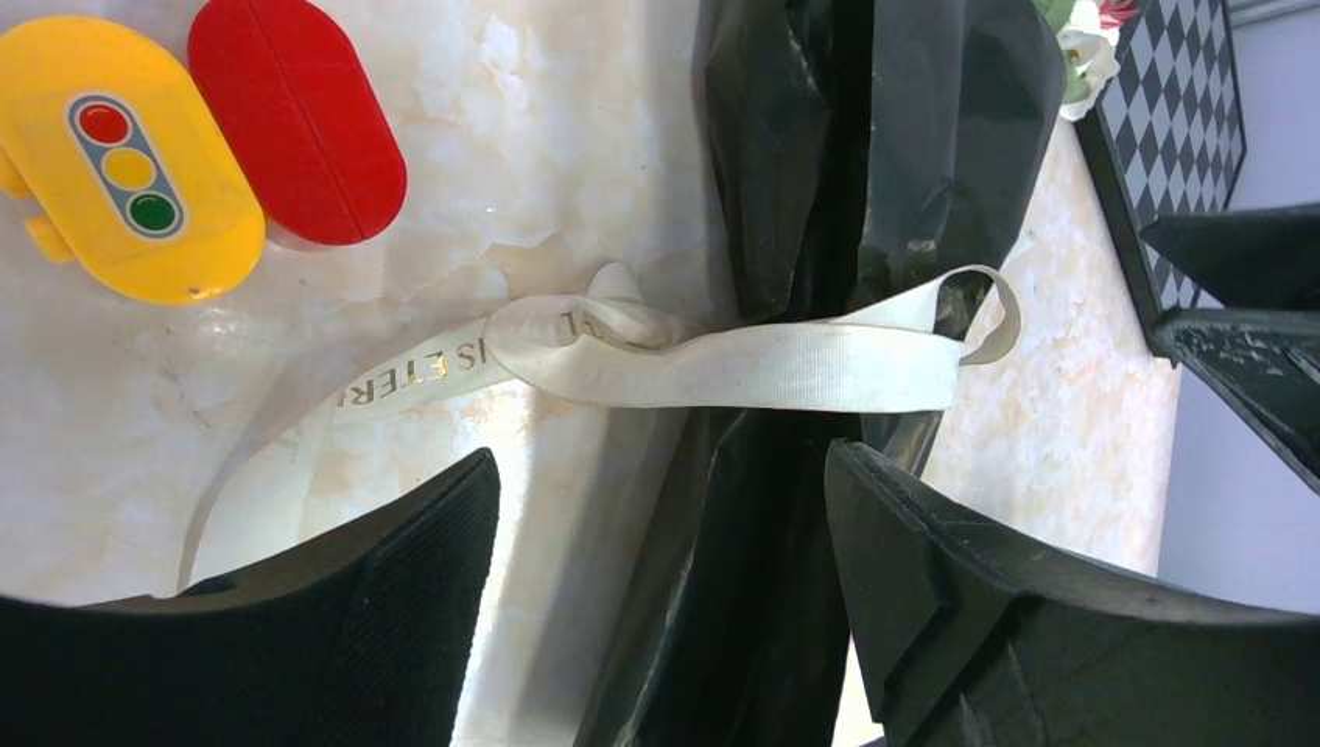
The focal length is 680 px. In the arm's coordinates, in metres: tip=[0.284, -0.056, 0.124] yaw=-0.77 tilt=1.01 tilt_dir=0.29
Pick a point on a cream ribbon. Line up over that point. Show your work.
Cream ribbon: at (593, 349)
Spot straight below the gripper: (477, 419)
Gap right in the image: about 0.019 m
Gap up in the image: about 0.024 m
Image right, in the arm's axes = (cos(yaw), sin(yaw)) = (cos(-0.77), sin(-0.77)) = (0.718, -0.696)
Image up, in the arm's axes = (-sin(yaw), cos(yaw)) = (0.696, 0.718)
Move = gap right * image right + gap up * image up = 0.019 * (0.718, -0.696) + 0.024 * (0.696, 0.718) = (0.030, 0.004) m
New position = tip + move = (0.284, -0.056) + (0.030, 0.004) = (0.314, -0.052) m
Length of the move = sqrt(0.030^2 + 0.004^2) = 0.030 m
Lined up before the move (within 0.02 m)? 0.030 >= 0.02, so no
